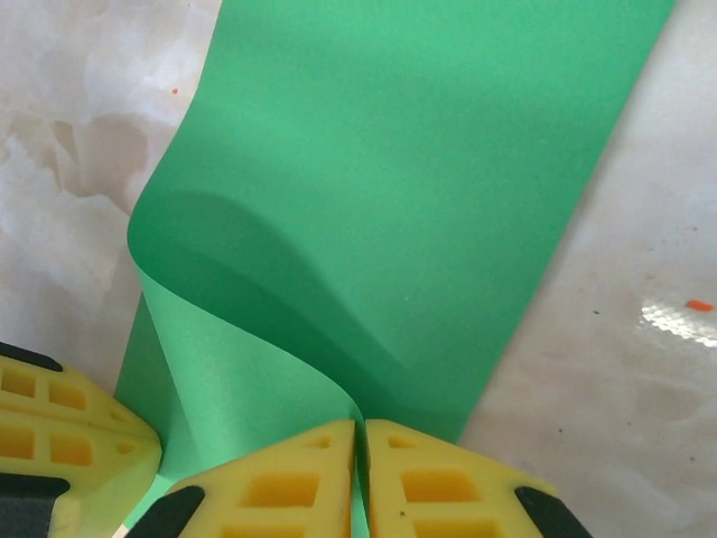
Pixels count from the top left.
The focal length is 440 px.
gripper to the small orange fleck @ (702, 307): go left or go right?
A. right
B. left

A.

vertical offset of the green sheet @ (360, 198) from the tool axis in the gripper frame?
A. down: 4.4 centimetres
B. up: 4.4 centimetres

B.

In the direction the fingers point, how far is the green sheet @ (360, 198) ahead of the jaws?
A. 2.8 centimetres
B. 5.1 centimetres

A.

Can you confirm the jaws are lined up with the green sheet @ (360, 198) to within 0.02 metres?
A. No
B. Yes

A.

